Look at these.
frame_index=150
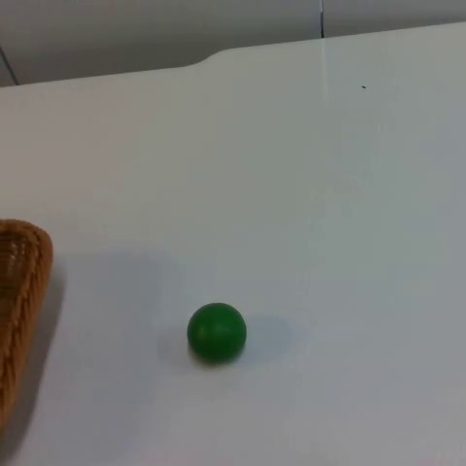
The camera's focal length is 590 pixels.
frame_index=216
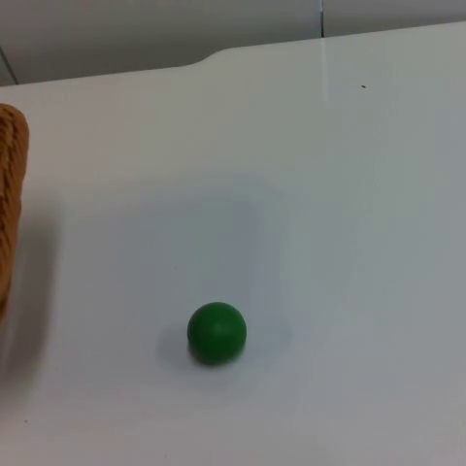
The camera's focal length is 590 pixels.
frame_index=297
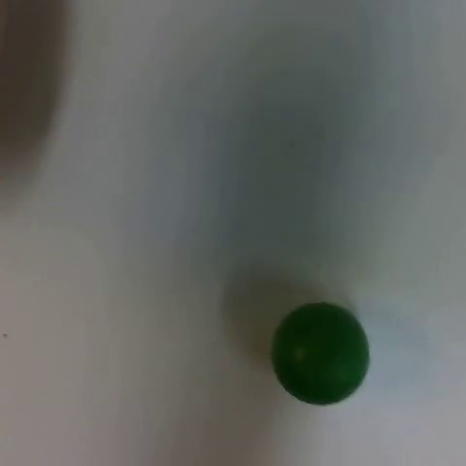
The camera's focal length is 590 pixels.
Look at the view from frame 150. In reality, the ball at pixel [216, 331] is 4.3 centimeters wide.
